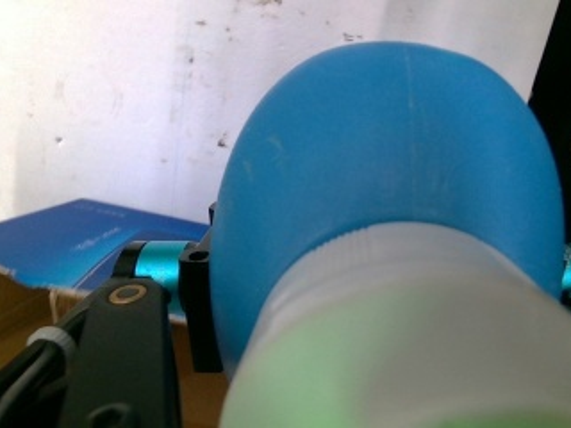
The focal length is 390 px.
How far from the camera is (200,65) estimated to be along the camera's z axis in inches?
13.68

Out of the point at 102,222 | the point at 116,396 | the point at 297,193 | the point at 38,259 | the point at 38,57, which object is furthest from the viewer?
the point at 38,57

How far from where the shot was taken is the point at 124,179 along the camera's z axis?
384mm

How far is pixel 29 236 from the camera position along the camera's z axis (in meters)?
0.29

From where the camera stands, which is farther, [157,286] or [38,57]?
[38,57]

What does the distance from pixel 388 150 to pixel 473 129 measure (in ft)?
0.07

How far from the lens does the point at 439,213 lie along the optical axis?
7.8 centimetres

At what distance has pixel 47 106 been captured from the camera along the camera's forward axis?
376mm

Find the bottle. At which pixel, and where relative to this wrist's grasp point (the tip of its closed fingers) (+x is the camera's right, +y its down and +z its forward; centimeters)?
(388,179), offset (0.2, -1.5, -3.2)

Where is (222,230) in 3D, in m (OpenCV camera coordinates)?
(-0.015, 0.004, 0.096)

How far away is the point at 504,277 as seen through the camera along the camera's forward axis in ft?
0.20

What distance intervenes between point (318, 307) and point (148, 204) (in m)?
0.35

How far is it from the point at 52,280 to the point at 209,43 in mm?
226

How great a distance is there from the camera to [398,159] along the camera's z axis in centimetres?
8.0

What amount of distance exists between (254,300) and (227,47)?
0.998ft

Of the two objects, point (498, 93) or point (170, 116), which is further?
point (170, 116)

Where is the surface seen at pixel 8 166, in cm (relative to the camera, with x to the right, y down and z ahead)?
(-26.6, -4.6, 39.7)

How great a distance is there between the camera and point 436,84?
0.278 ft
